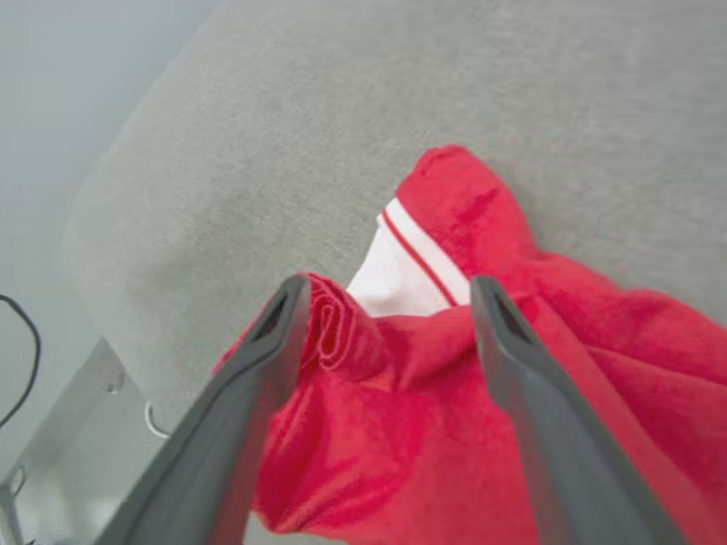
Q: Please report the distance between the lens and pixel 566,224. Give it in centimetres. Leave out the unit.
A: 18.5
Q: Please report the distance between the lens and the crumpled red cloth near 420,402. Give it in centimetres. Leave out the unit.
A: 18.1
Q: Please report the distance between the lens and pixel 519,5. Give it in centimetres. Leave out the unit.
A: 26.0
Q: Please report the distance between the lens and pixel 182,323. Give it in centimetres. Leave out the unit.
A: 29.4
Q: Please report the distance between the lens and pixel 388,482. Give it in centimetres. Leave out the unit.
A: 16.4
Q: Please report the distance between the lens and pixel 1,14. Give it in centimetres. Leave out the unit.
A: 54.8
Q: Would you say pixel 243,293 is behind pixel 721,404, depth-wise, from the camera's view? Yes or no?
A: Yes
